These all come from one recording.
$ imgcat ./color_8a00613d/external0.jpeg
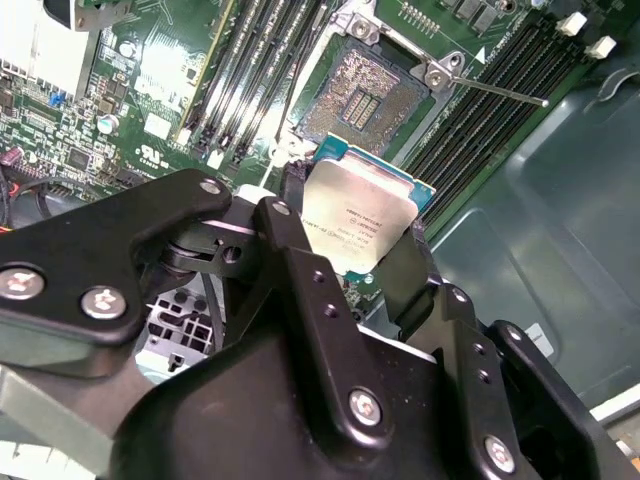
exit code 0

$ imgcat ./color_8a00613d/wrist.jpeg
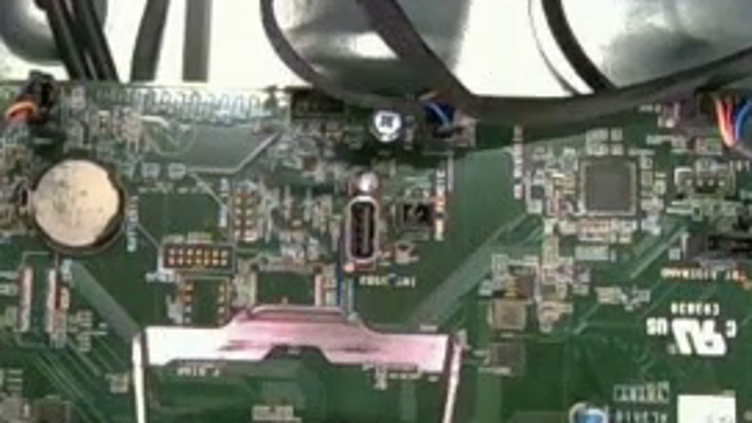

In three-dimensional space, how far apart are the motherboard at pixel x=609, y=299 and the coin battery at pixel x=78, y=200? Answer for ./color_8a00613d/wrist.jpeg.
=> 12.4 cm.
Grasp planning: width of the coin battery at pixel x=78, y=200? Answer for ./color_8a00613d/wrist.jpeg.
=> 2.2 cm.
